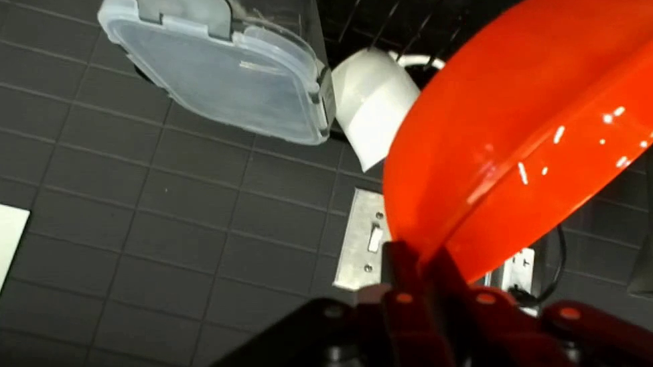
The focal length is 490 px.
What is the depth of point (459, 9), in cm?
38.9
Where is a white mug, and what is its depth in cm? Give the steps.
Location: (374, 103)
Edge pixels: (355, 153), (385, 52)
Size in pixels = sqrt((385 - 355)^2 + (153 - 52)^2) = 105 px
Real size ≈ 9.5 cm
Distance = focal length * real size / size in pixels = 490 * 9.5 / 105 = 44.3 cm
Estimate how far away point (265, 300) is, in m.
0.518
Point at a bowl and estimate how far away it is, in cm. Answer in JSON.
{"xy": [522, 128], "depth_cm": 14.6}
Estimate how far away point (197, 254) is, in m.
0.515
